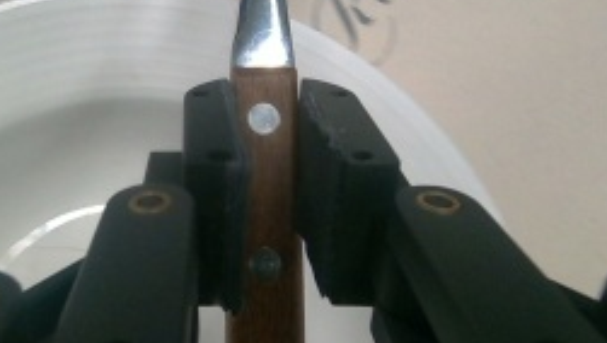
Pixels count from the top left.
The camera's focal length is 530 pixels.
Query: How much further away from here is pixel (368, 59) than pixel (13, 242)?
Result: 0.046 meters
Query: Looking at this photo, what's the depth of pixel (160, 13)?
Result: 0.142 meters
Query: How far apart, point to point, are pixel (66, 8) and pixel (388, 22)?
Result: 0.109 meters
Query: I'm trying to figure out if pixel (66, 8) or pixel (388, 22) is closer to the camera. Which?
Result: pixel (66, 8)
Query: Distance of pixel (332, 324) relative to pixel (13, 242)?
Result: 0.096 meters
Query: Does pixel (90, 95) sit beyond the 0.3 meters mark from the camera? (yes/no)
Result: no
